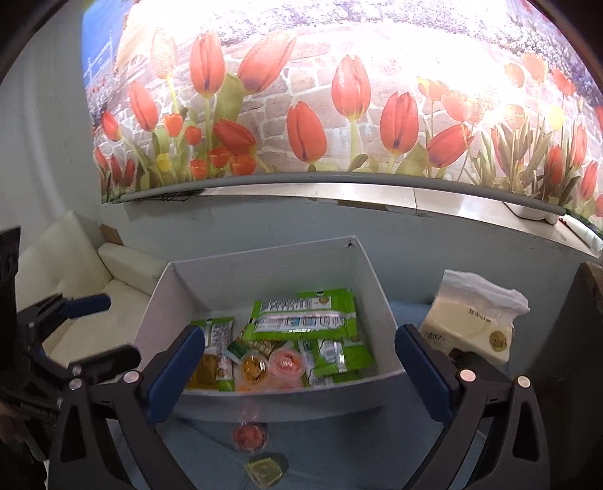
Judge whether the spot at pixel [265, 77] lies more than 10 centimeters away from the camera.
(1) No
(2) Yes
2
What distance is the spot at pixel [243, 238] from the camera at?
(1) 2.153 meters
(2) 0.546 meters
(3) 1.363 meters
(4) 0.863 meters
2
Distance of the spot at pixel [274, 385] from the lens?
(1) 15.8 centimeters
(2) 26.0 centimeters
2
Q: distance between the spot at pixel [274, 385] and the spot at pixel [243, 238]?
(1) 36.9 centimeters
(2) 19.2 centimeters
1
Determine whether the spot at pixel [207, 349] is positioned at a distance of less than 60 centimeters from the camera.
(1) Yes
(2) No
1
